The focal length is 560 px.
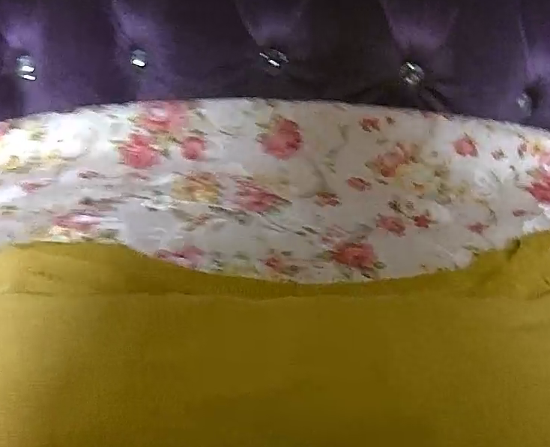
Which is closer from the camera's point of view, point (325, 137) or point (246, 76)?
point (325, 137)

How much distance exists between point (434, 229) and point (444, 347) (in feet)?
0.308

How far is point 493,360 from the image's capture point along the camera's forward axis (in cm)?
21.0

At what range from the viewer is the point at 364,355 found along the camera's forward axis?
208 mm

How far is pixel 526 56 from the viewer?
36.2 cm

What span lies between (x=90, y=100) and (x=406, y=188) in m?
0.242

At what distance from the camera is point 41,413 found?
6.88 inches

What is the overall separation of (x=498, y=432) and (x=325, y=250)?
0.409 ft

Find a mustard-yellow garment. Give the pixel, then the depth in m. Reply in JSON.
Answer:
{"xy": [272, 388], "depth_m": 0.193}

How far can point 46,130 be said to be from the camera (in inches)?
13.18

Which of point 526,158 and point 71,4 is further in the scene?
point 71,4

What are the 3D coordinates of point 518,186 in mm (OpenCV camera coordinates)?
(153, -29, 332)

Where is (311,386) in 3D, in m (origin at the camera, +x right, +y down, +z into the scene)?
(0.013, 0.058, 0.194)

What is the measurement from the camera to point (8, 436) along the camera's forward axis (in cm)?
16.5

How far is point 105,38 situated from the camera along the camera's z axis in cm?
39.0

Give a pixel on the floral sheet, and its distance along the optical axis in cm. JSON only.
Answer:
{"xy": [227, 178], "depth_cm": 32.3}

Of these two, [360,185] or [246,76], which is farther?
[246,76]

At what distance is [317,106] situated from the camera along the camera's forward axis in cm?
34.2

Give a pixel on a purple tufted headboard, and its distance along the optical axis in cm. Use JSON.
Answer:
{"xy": [257, 35], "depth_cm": 37.8}

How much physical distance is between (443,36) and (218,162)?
18.1cm
